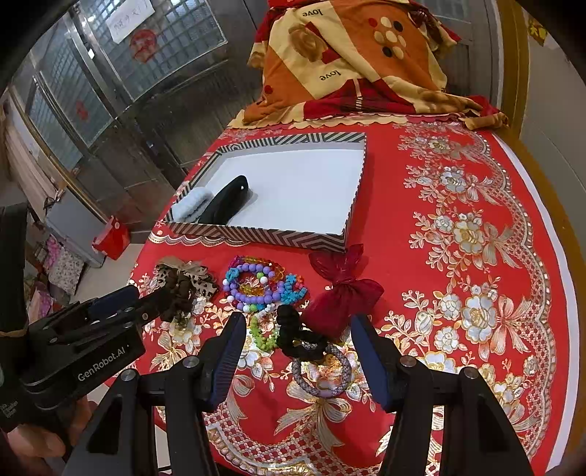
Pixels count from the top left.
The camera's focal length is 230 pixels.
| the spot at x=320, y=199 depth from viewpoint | 32.2 centimetres. |
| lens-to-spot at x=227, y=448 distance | 17.4 centimetres. |
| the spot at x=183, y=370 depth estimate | 7.0 centimetres. |
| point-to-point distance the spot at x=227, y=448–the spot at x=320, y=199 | 34.9 centimetres. |
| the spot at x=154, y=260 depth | 36.7 centimetres. |
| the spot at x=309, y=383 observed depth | 20.1 centimetres. |
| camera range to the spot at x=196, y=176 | 41.9 centimetres. |
